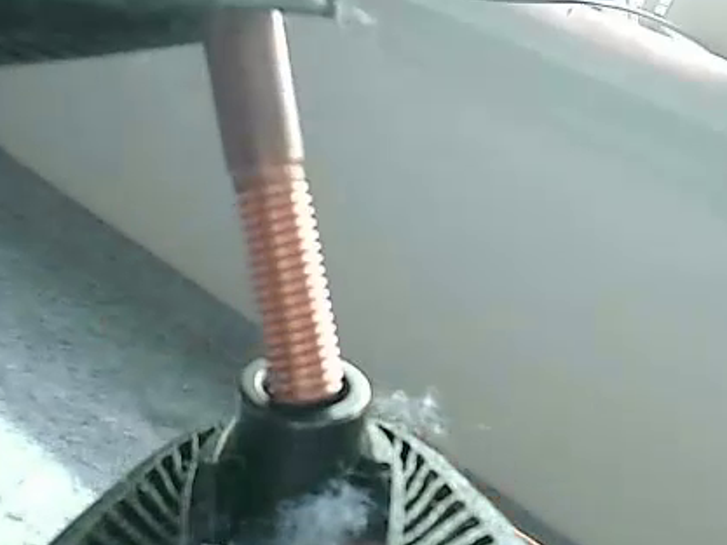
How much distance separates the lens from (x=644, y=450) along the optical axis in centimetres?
44.2

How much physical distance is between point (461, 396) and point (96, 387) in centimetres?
21.9

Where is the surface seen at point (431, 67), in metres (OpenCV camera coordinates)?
(0.041, -0.123, 0.476)

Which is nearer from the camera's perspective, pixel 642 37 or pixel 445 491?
pixel 445 491

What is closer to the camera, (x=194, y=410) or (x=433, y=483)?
(x=433, y=483)

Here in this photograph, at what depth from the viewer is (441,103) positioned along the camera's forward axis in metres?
0.48

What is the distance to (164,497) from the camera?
101 mm

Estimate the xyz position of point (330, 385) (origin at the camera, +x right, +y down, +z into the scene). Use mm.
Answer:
(-4, 15, 104)

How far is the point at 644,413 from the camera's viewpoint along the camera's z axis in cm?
44.0

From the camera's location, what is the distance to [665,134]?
41.7 cm

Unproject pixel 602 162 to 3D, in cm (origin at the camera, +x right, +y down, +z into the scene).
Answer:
(13.0, -6.0, 43.5)

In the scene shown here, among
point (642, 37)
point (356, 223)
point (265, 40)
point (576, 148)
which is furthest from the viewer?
point (356, 223)

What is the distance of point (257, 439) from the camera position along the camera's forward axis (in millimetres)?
105

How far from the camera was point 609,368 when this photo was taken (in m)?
0.45

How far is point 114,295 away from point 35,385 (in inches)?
5.30

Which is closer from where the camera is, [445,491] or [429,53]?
[445,491]

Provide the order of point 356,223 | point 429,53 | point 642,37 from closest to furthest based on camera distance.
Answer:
1. point 642,37
2. point 429,53
3. point 356,223

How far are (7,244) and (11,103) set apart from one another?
0.21 metres

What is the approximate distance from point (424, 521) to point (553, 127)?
37.8 centimetres

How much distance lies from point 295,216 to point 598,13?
35.7 cm

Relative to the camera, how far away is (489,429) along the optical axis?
484 mm

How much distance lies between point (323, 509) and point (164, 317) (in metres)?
0.42

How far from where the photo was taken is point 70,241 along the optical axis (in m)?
0.56
